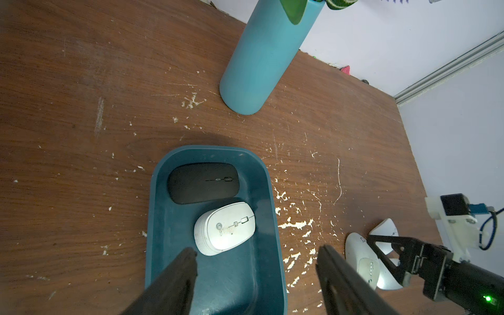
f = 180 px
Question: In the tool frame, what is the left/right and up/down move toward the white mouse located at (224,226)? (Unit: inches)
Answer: 1.6 inches to the left, then 4.4 inches down

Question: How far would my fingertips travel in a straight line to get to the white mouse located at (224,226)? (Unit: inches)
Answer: 6.7 inches

